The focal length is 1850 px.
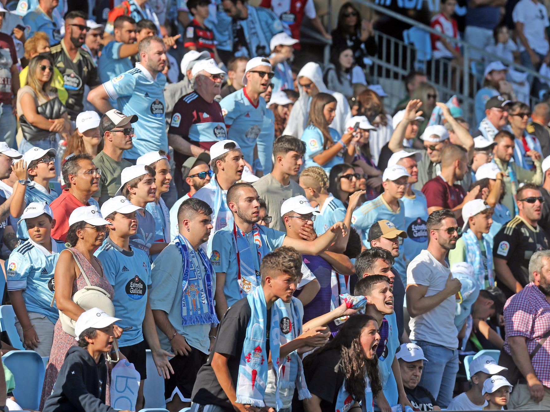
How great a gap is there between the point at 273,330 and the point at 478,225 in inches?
266

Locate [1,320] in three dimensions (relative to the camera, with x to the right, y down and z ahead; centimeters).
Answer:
(-189, 79, 1286)

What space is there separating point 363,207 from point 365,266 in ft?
10.1

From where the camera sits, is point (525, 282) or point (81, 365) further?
point (525, 282)

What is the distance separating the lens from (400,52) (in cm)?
2848

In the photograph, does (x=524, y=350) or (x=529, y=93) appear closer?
(x=524, y=350)

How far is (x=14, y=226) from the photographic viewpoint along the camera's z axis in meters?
15.0

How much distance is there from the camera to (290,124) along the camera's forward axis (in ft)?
67.4

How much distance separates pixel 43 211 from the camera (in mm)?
12859

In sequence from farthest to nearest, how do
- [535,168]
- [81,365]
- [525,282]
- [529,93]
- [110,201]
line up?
[529,93] > [535,168] > [525,282] > [110,201] > [81,365]

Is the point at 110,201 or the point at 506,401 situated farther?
the point at 506,401

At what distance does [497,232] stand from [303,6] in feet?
31.5

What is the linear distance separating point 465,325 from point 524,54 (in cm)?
1586

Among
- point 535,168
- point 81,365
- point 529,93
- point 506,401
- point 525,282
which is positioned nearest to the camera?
point 81,365

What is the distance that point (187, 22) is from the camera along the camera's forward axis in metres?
24.3

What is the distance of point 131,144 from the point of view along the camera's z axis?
15.2 metres

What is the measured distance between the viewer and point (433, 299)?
14.7 metres

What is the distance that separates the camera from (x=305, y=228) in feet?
44.2

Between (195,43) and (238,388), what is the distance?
13000 mm

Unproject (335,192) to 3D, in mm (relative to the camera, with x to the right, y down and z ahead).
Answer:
(567, -132, 17513)

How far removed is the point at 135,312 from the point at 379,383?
1.65m

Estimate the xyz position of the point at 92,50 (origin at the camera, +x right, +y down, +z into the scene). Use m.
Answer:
(-1.98, -1.69, 20.12)

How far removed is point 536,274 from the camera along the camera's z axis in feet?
50.8
